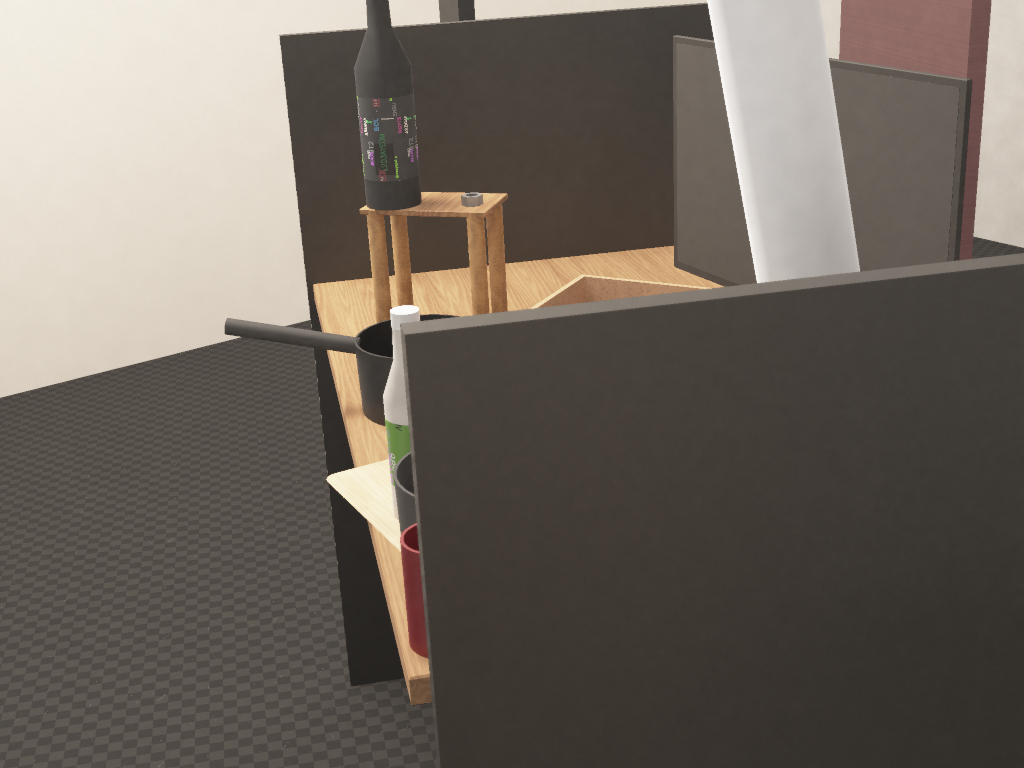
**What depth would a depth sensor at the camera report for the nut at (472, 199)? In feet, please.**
roughly 6.0 ft

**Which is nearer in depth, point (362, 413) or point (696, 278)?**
point (362, 413)

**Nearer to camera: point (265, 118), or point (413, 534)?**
point (413, 534)

